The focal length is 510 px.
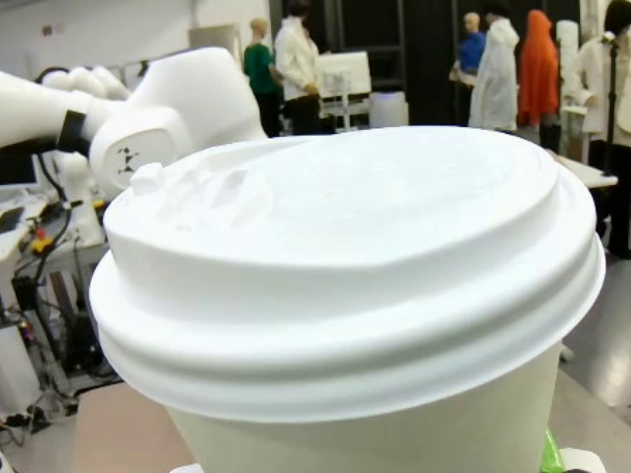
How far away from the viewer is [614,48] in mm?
2500

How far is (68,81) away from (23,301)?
938mm

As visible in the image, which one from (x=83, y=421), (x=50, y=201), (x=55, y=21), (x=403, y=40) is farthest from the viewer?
(x=403, y=40)

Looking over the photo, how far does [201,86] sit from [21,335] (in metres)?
2.213

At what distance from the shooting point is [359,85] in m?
5.039

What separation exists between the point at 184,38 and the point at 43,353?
14.827ft

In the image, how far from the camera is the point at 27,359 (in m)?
2.129

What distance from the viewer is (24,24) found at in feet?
16.778

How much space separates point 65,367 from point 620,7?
371.5 centimetres

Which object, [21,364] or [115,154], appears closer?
[115,154]

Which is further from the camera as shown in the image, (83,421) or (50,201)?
(50,201)

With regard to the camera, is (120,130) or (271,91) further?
(271,91)

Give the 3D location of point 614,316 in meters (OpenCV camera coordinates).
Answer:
(1.662, 0.424, 2.498)

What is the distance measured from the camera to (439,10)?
241.68 inches

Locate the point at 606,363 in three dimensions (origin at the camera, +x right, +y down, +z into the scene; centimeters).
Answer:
(138.6, 58.9, 212.6)

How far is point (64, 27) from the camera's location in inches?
207.40

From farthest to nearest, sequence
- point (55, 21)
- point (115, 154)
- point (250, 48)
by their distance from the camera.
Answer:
point (55, 21)
point (250, 48)
point (115, 154)

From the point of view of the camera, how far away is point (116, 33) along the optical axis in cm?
547.2

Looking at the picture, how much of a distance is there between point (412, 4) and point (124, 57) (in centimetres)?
359.0

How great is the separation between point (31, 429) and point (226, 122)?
2.297m

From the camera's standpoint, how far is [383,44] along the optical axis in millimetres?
6147

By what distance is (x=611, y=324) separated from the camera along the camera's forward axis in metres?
2.430

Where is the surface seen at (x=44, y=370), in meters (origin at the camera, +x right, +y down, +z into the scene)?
(-1.393, 0.648, 2.306)
